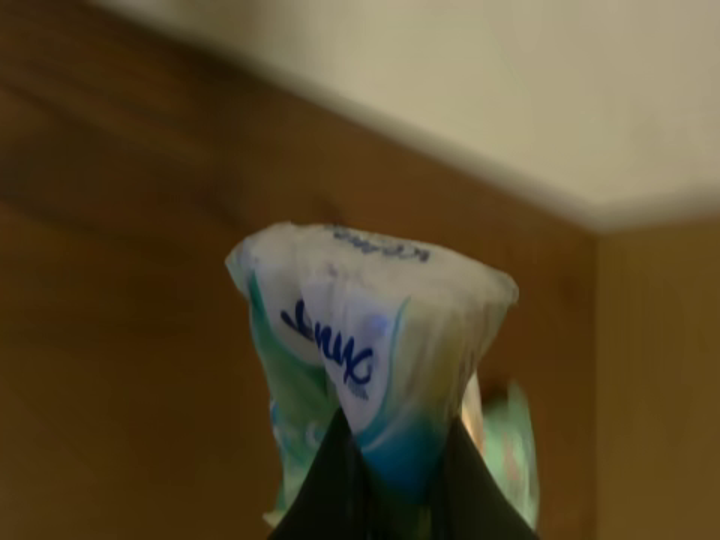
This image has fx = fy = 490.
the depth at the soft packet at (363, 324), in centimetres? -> 7.6 cm.
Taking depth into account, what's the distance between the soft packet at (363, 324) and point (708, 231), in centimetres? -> 51.3 cm.
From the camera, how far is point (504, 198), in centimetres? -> 42.8 cm.
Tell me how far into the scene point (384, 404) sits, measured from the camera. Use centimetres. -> 7.3 cm.
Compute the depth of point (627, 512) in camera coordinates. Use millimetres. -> 496 mm.
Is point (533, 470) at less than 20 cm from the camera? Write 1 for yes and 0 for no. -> 0
